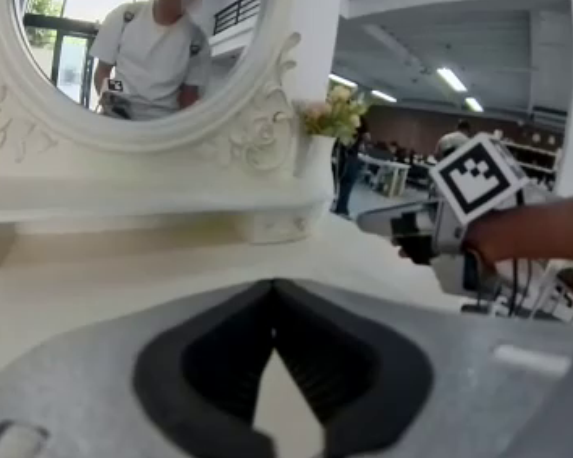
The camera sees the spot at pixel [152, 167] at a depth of 36.2 centimetres.
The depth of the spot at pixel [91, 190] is 27.5 centimetres.
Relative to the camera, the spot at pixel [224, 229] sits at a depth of 47.0 centimetres.
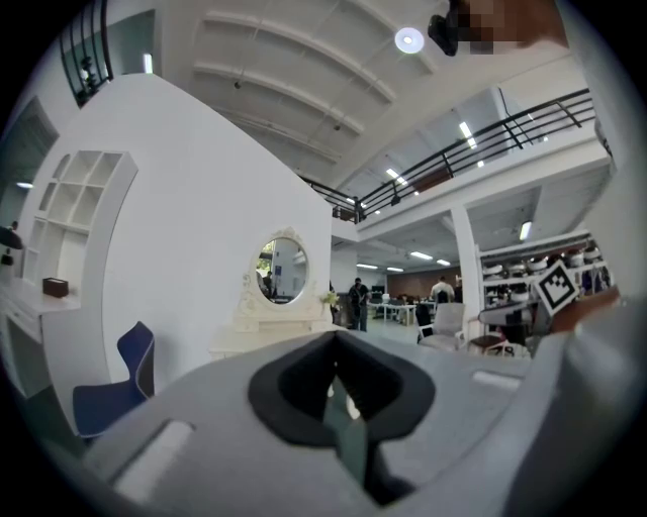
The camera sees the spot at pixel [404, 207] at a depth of 265.5 centimetres.
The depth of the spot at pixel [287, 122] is 359.6 centimetres.
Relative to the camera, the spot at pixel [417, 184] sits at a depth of 268.9 centimetres.
